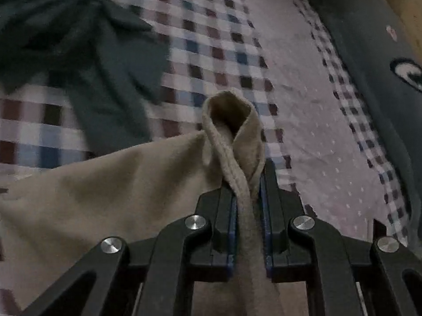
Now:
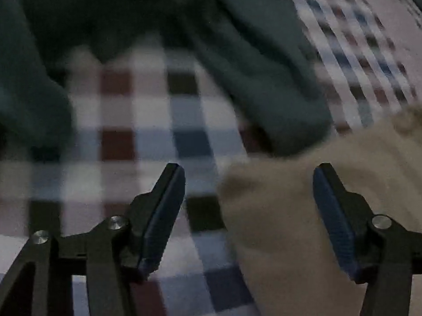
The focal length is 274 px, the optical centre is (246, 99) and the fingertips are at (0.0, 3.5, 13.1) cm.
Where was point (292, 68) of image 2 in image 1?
[126, 109]
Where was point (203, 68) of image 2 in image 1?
[69, 104]
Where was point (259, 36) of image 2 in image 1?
[109, 83]
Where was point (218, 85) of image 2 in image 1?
[76, 118]
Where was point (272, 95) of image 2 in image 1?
[106, 130]
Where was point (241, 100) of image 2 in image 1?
[87, 131]
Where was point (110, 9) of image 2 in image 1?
[14, 54]
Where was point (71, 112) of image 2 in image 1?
out of view
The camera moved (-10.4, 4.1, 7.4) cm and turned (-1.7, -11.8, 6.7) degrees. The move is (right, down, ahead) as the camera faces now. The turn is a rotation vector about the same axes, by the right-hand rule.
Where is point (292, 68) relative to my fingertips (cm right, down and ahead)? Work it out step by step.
Match in image 1: (126, 109)
Lens distortion: too large to triangulate
Estimated depth ≈ 22.0 cm
Right of the camera = (x - centre x) × depth / focal length = (292 - 246) × 22.0 / 274 = 3.7 cm
Down from the camera = (y - centre y) × depth / focal length = (68 - 99) × 22.0 / 274 = -2.5 cm
Offset = (right, down, depth) - fingertips = (3.7, -2.5, 22.0) - (0.0, 3.5, 13.1) = (3.7, -6.0, 8.9) cm
Would the fingertips close on that exact spot? no
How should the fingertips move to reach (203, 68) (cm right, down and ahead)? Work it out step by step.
Match in image 1: (69, 104)
Lens distortion: too large to triangulate
Estimated depth ≈ 22.0 cm
Right of the camera = (x - centre x) × depth / focal length = (203 - 246) × 22.0 / 274 = -3.5 cm
Down from the camera = (y - centre y) × depth / focal length = (68 - 99) × 22.0 / 274 = -2.5 cm
Offset = (right, down, depth) - fingertips = (-3.5, -2.5, 22.0) - (0.0, 3.5, 13.1) = (-3.5, -6.0, 8.9) cm
Would the fingertips close on that exact spot? no
